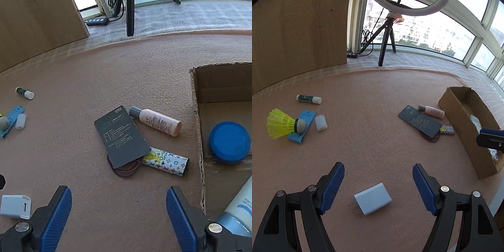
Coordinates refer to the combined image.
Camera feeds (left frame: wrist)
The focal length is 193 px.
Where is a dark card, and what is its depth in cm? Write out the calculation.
Location: (122, 137)
Edges: (104, 147), (137, 128)
Span in the image = sqrt((137 - 104)^2 + (147 - 128)^2) = 38 px
Real span: about 4.9 cm
Distance = focal length * real span / span in the image = 193 * 4.9 / 38 = 24.9 cm
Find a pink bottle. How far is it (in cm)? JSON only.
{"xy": [159, 122], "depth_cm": 23.0}
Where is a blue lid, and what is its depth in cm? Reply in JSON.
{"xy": [229, 146], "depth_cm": 18.3}
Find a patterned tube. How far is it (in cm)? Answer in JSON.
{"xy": [167, 163], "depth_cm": 21.1}
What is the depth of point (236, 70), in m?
0.184
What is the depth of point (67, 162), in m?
0.269
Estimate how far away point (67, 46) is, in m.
0.440
